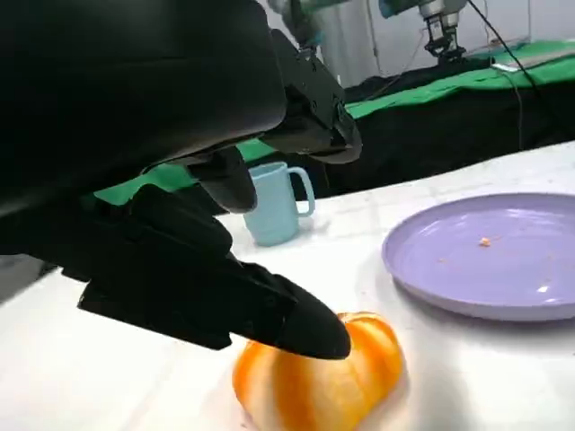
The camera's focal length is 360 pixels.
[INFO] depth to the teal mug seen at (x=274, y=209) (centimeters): 45.6
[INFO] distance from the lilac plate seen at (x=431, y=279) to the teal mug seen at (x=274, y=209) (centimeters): 22.0
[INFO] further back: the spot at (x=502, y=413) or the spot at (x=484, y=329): spot at (x=484, y=329)
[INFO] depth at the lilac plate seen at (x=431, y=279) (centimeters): 30.0
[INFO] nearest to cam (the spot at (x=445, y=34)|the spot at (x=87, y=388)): spot at (x=87, y=388)
